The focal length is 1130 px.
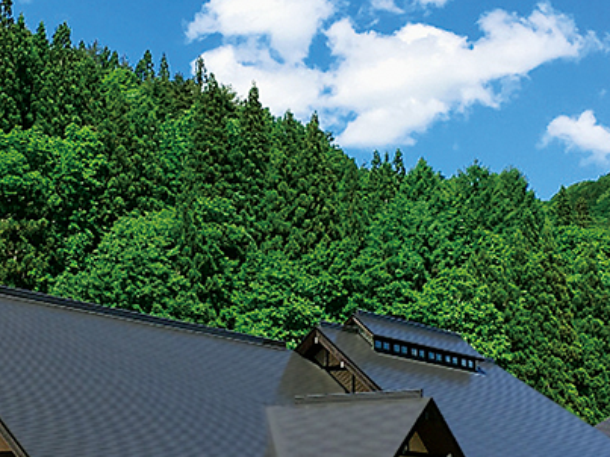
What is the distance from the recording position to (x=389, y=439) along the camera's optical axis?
1617 inches

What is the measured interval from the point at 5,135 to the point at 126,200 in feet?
31.5

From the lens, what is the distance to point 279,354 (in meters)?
52.7

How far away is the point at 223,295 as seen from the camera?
71340mm

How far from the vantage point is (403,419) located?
41.7 m

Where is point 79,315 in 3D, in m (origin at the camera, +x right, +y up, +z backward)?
(-9.11, -3.51, -45.42)

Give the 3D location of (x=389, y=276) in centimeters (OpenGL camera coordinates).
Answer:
(551, -312, -7418)

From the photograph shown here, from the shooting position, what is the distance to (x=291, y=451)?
1688 inches

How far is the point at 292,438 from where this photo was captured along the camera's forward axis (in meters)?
43.8

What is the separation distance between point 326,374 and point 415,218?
97.3 feet

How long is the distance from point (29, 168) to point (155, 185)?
11.3 meters

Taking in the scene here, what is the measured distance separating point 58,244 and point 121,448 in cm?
3470

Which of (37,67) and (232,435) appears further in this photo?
(37,67)

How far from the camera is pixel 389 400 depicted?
43.6 m

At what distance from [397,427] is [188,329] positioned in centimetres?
1303

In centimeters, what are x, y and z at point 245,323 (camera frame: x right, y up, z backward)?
(-358, -573, -6843)

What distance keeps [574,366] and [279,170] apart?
24.3 meters

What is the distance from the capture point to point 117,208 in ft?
243

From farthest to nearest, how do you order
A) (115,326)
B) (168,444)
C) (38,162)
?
(38,162)
(115,326)
(168,444)

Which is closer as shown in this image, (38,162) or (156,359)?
(156,359)

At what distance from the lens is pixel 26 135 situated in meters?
70.1

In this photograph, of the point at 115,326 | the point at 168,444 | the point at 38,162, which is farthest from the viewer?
the point at 38,162
